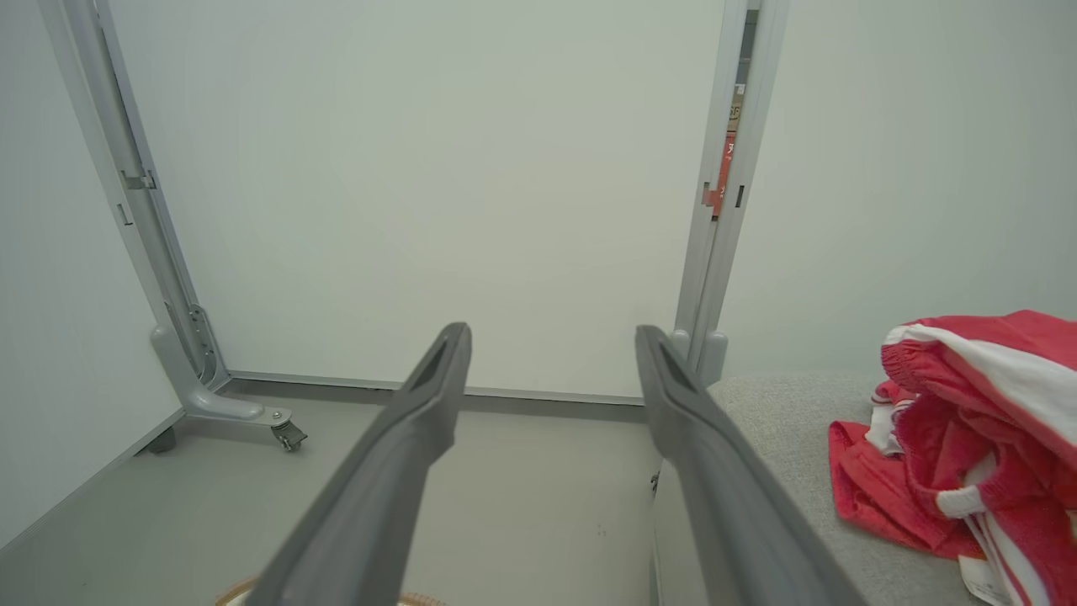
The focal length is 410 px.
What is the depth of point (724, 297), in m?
0.730
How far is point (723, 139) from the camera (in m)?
0.635
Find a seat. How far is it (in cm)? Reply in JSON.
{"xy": [783, 413], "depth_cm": 38.7}
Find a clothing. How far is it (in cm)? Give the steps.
Position in the image: (960, 446)
Endpoints: (952, 316), (952, 559)
Apparent size = 559 − 316 = 243 px
Physical size ≈ 14.9 cm
Distance = focal length × physical size ÷ apparent size = 410 × 14.9 ÷ 243 = 25.1 cm
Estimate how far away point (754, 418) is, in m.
0.393
